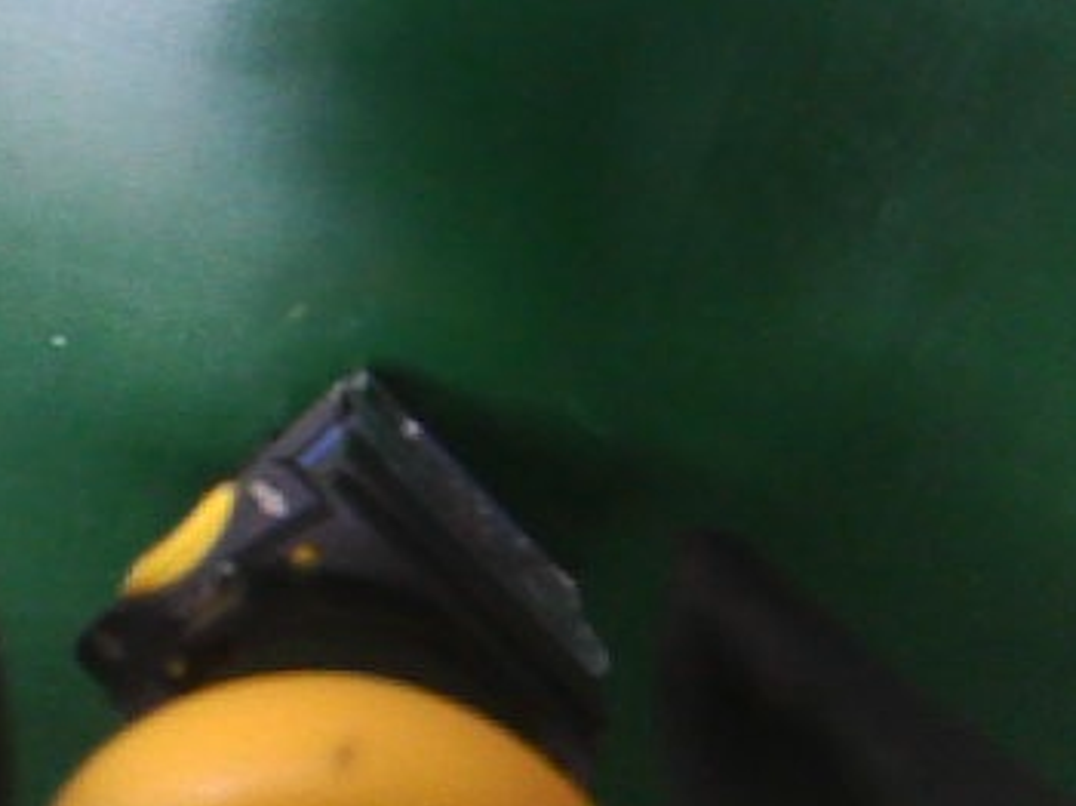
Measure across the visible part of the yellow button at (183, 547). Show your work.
Actual span ≈ 1.1 cm
Opposite edges: (133, 595), (233, 500)
Apparent span = √((233 − 133)² + (595 − 500)²) = 138 px
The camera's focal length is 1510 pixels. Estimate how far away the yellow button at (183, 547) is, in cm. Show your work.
Distance from the camera = focal length × actual span ÷ apparent span = 1510 × 1.1 ÷ 138 = 12.0 cm
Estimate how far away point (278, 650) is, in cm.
10.5
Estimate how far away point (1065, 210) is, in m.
0.144
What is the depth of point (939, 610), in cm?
15.2
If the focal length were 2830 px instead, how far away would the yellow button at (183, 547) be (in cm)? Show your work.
Distance from the camera = focal length × actual span ÷ apparent span = 2830 × 1.1 ÷ 138 = 22.6 cm
